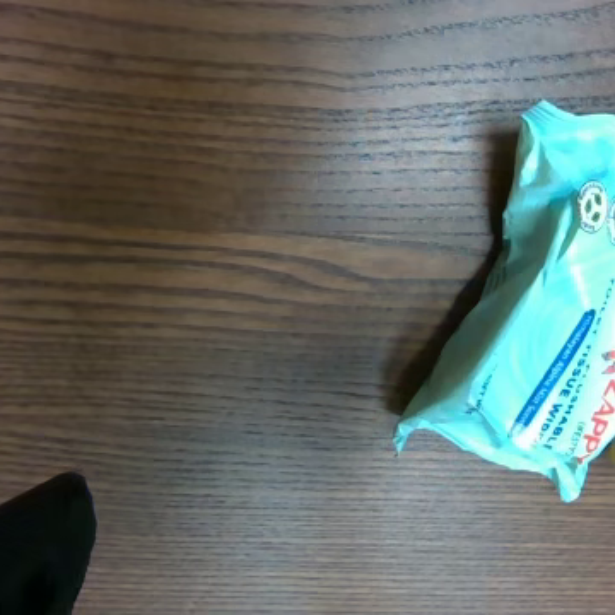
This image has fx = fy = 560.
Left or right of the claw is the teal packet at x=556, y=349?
Looks like right.
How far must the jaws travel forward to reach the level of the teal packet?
The teal packet: 7.7 cm.
